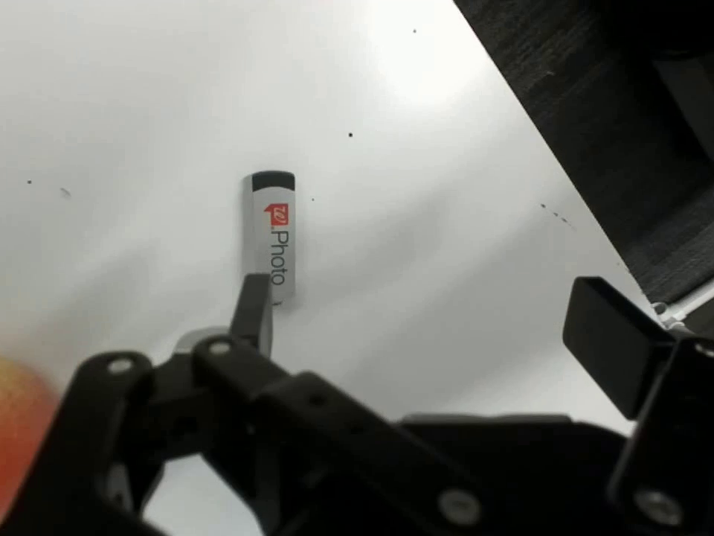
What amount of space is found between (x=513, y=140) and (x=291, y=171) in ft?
0.301

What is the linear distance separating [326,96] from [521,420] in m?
0.150

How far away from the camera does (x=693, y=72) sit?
3.296ft

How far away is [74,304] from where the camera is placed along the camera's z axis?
0.222 m

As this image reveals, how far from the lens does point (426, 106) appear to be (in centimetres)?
21.8

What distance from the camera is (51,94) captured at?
0.629 ft

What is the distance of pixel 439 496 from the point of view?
6.9 cm

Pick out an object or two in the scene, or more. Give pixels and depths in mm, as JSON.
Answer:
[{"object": "stick", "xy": [274, 238], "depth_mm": 218}]

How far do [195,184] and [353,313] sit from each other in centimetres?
8.8

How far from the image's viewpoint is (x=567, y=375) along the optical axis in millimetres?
280

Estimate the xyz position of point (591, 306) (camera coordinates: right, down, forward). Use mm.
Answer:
(63, 10, 152)

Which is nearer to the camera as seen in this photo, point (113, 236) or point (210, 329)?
point (113, 236)

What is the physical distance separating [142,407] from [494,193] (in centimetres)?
18.0

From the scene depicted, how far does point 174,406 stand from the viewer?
10.8 centimetres

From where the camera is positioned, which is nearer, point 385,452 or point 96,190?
point 385,452

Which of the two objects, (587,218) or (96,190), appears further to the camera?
(587,218)

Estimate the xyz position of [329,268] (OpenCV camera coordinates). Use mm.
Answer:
(-12, 0, 236)

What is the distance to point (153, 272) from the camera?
0.223 meters
